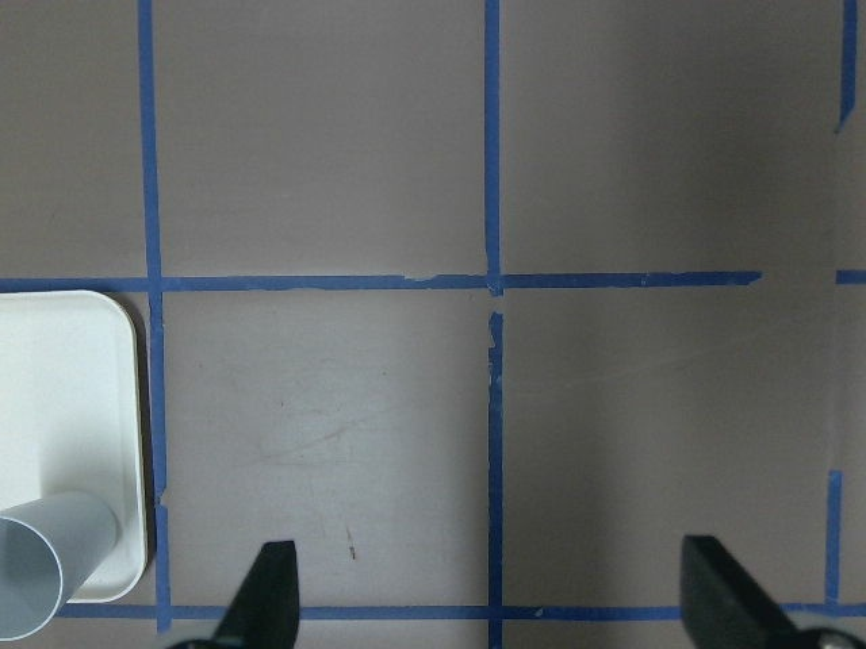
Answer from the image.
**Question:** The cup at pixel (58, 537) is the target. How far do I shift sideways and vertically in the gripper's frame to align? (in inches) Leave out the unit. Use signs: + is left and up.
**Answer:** [9.6, -3.7]

